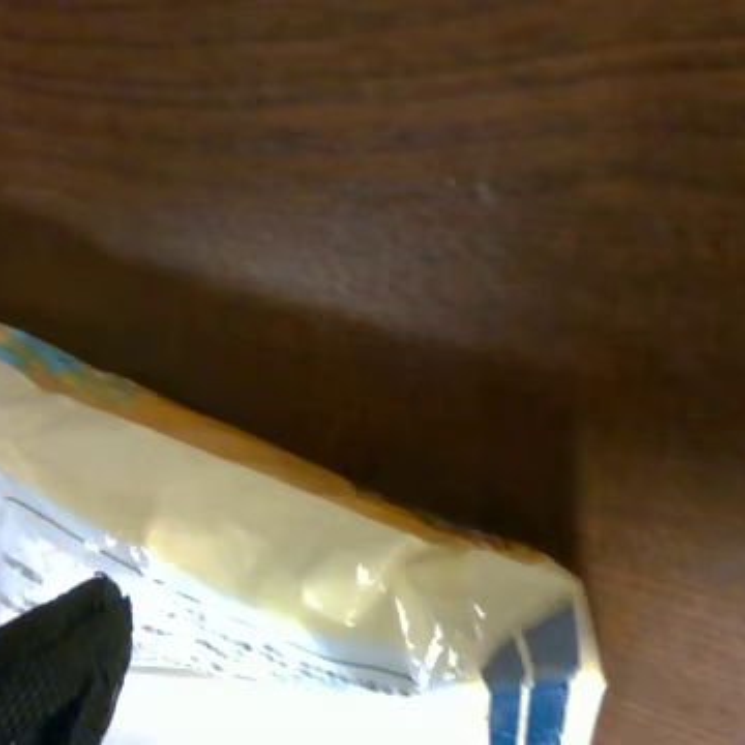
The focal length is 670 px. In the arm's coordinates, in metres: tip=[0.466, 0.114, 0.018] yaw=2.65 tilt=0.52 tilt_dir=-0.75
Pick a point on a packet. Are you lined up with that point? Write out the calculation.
Packet: at (346, 623)
Spot straight below the gripper: (459, 603)
Error right in the picture ≈ -0.016 m
Error up in the picture ≈ -0.004 m
Picture right, in the arm's axes = (cos(yaw), sin(yaw)) = (cos(2.65), sin(2.65)) = (-0.882, 0.472)
Picture up, in the arm's axes = (-sin(yaw), cos(yaw)) = (-0.472, -0.882)
Move = error right * picture right + error up * picture up = -0.016 * (-0.882, 0.472) + (-0.004) * (-0.472, -0.882) = (0.016, -0.004) m
New position = tip + move = (0.466, 0.114) + (0.016, -0.004) = (0.482, 0.110) m
Distance to move = sqrt(0.016^2 + (-0.004)^2) = 0.016 m
Lined up (within 0.02 m)? 0.016 < 0.02, so yes
